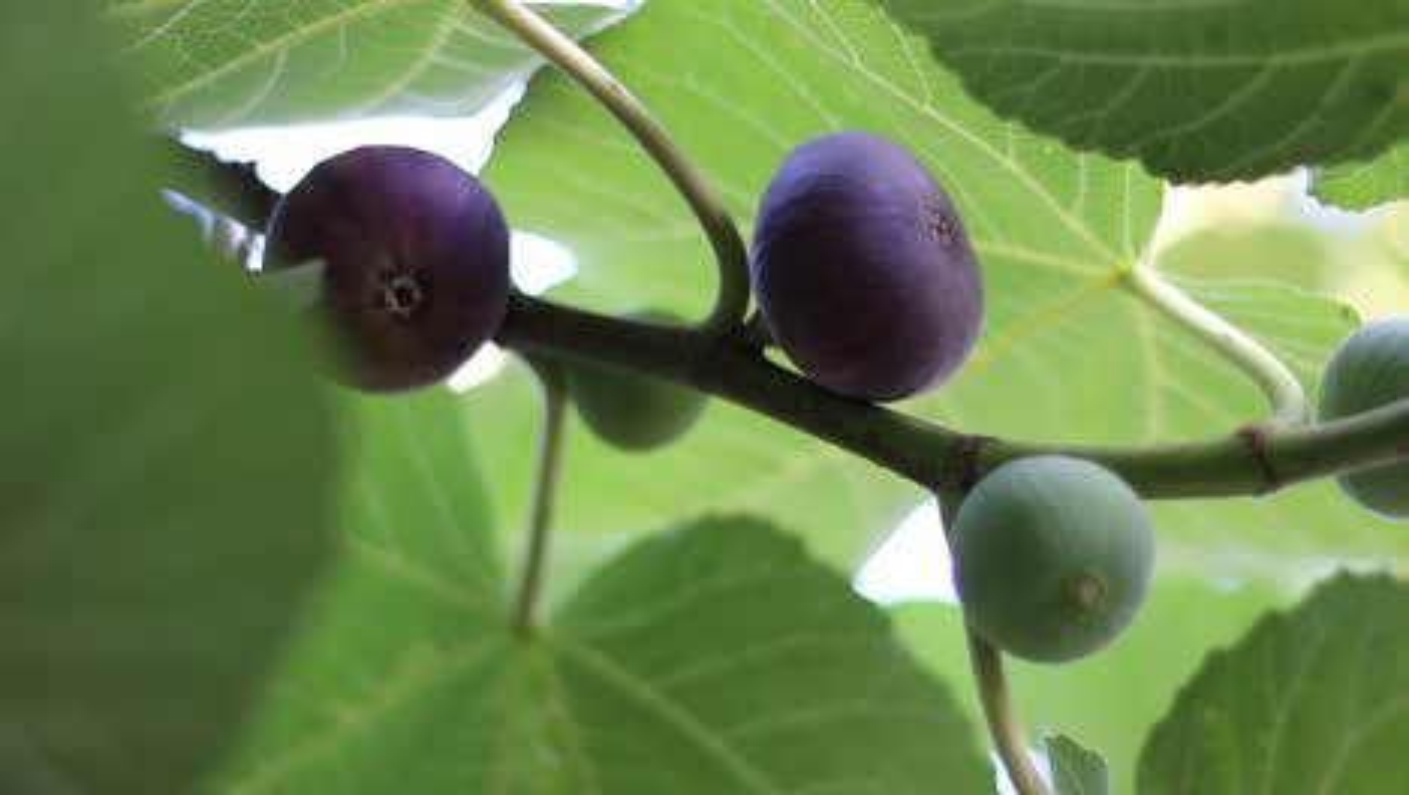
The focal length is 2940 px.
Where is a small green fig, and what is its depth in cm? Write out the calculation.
Position in the image: (1052, 558)
Edges: (1031, 657), (1070, 459)
Apparent size = √((1070 − 1031)² + (657 − 459)²) = 202 px
Physical size ≈ 3.3 cm
Distance = focal length × physical size ÷ apparent size = 2940 × 3.3 ÷ 202 = 48.0 cm
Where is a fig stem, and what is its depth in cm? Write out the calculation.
Position in the image: (543, 489)
Edges: (528, 633), (555, 365)
Apparent size = √((555 − 528)² + (633 − 365)²) = 269 px
Physical size ≈ 5.4 cm
Distance = focal length × physical size ÷ apparent size = 2940 × 5.4 ÷ 269 = 59.0 cm
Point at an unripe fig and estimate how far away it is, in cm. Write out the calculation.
Position in the image: (865, 269)
Edges: (811, 140), (916, 392)
Apparent size = √((916 − 811)² + (392 − 140)²) = 273 px
Physical size ≈ 4.7 cm
Distance = focal length × physical size ÷ apparent size = 2940 × 4.7 ÷ 273 = 50.6 cm
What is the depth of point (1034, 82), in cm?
49.0
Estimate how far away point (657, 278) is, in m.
0.697
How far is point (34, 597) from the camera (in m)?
0.297
